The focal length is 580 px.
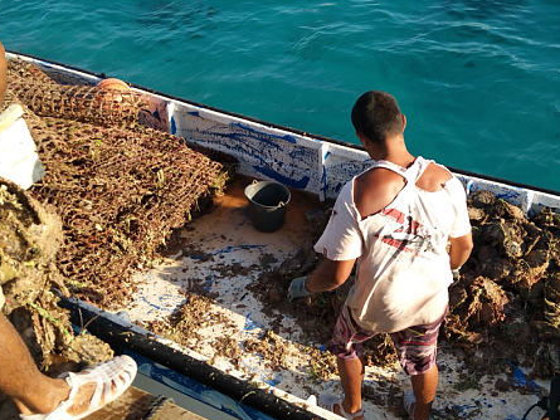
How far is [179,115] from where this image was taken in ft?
20.7

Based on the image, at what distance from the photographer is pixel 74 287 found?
4.70m

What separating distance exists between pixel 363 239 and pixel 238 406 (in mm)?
1384

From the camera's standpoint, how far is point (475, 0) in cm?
1158

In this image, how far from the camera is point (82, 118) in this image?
579cm

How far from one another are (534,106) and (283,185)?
5.43 m

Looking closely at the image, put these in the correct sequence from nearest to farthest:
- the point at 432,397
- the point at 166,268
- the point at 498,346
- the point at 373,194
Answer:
the point at 373,194 < the point at 432,397 < the point at 498,346 < the point at 166,268

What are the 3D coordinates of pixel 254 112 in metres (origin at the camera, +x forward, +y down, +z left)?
(10.11, -1.66, 0.41)

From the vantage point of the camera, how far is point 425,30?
36.2ft

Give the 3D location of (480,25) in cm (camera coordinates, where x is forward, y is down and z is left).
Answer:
(1085, -349, -379)

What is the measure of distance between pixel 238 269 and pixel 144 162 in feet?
4.29

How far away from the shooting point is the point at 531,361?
164 inches

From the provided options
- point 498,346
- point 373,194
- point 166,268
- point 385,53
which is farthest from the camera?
point 385,53

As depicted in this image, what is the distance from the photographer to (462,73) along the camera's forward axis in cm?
990

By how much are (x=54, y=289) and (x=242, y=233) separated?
190 cm

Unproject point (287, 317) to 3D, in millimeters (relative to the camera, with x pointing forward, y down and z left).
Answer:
(4725, 875, -67)

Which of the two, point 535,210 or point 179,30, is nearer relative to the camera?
point 535,210

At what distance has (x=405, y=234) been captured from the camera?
2.83m

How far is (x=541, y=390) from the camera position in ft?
13.2

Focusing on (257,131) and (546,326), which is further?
(257,131)

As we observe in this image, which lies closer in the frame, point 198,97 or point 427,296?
point 427,296

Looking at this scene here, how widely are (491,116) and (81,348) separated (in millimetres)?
7632

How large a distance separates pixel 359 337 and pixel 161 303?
215 centimetres
